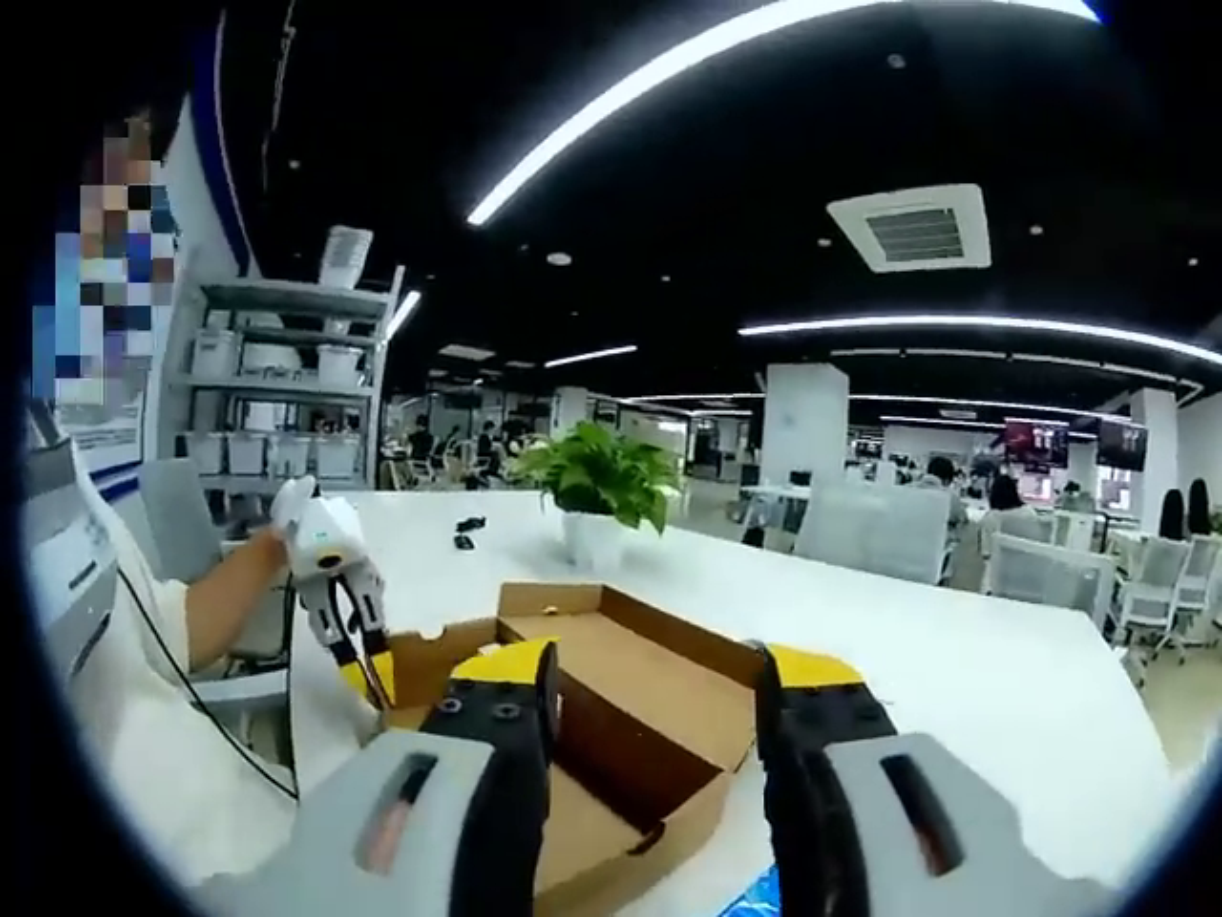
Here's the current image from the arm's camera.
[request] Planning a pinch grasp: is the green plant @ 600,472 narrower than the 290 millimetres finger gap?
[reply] yep
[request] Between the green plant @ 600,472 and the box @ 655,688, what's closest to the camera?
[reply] Of the green plant @ 600,472 and the box @ 655,688, nearest the camera position is the box.
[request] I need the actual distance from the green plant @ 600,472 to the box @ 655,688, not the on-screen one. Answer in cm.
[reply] Taking depth into account, the green plant @ 600,472 and the box @ 655,688 are 58.7 centimetres apart.
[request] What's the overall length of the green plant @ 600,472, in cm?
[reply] The span of the green plant @ 600,472 along its longest direction is 34.1 centimetres.
